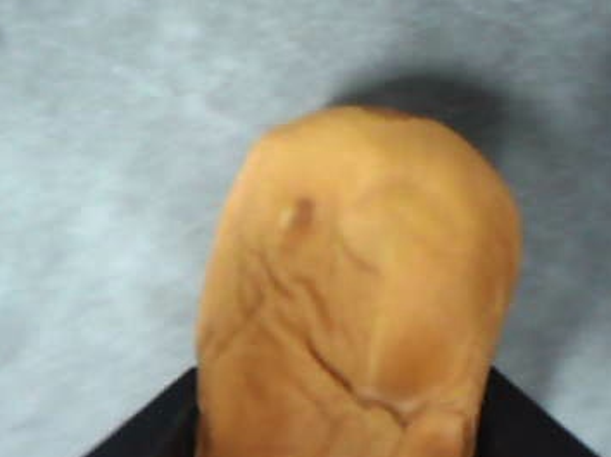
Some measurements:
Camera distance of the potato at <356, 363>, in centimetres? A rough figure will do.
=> 10 centimetres, roughly.
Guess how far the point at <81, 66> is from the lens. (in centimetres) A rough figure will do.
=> About 15 centimetres.
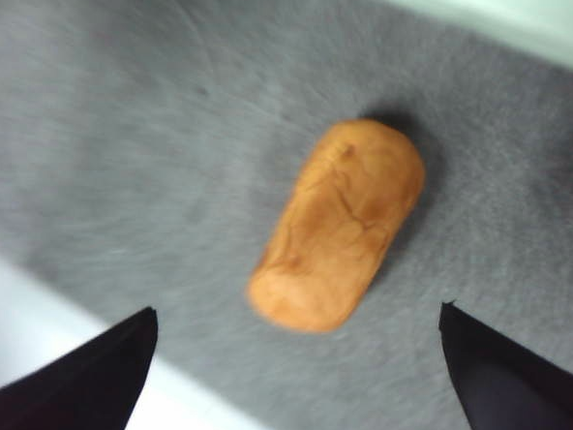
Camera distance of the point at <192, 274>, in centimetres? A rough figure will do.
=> 24 centimetres, roughly.
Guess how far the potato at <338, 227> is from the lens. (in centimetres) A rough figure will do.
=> About 16 centimetres.
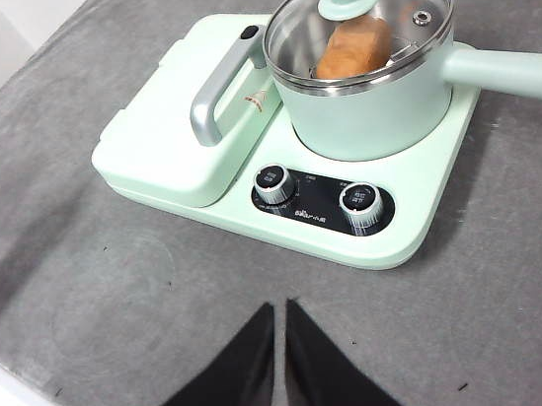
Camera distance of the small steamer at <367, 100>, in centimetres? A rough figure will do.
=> 34 centimetres, roughly.
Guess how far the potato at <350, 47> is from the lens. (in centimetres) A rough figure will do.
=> About 36 centimetres.
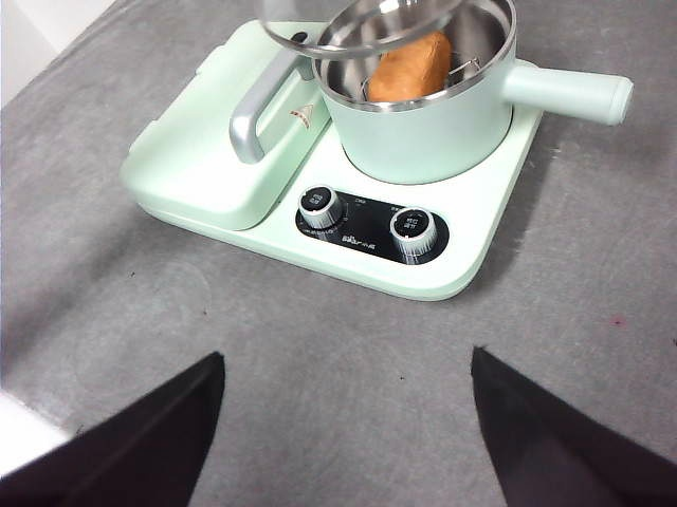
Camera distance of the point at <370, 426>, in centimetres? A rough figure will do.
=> 36 centimetres, roughly.
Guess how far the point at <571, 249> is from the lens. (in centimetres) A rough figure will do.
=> About 39 centimetres.
